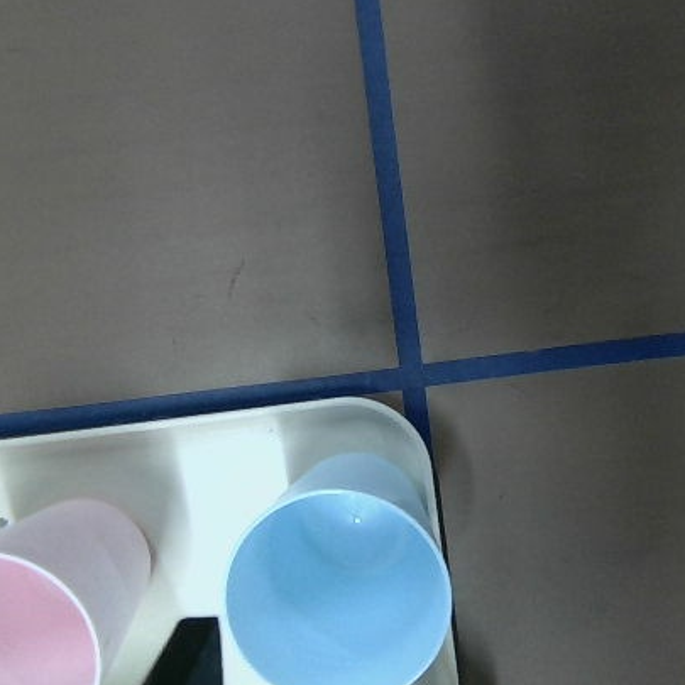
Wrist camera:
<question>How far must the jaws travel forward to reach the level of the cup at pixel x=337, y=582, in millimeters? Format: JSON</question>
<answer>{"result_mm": 169}</answer>
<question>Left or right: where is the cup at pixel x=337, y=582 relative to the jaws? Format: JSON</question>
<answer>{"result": "left"}</answer>
